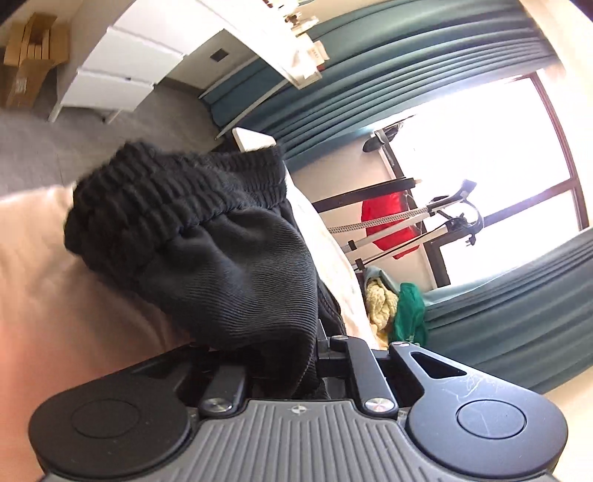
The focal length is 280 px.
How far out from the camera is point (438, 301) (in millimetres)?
1531

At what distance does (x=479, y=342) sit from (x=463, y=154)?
125.9 centimetres

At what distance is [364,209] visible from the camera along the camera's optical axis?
3.944 feet

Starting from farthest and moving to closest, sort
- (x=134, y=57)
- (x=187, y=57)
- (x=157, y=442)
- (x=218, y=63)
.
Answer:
(x=218, y=63) > (x=187, y=57) > (x=134, y=57) > (x=157, y=442)

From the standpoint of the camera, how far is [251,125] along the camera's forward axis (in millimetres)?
1578

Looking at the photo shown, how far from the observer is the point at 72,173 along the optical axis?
680mm

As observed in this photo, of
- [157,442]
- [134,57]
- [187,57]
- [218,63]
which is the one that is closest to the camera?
[157,442]

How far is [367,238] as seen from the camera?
121.9 centimetres

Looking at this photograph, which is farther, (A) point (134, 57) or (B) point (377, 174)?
(B) point (377, 174)

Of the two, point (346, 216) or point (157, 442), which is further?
point (346, 216)

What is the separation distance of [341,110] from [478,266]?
133.0cm

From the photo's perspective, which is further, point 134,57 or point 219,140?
point 219,140

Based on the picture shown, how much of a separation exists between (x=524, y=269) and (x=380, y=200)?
3.542 feet

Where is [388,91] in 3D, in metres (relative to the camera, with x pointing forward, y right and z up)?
(1.301, 0.500, 0.944)

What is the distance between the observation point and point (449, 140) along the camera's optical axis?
59.93 inches

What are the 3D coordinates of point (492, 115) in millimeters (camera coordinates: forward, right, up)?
(1356, 1302, 973)

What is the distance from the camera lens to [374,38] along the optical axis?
1.229m

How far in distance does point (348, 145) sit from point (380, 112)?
29.1 cm

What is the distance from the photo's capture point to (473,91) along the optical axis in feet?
4.448

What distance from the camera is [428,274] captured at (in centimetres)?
162.8

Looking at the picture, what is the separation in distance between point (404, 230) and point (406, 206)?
0.428 ft

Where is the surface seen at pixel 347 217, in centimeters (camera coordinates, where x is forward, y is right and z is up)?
(138.5, 24.1, 20.7)

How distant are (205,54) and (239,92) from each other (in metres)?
0.363
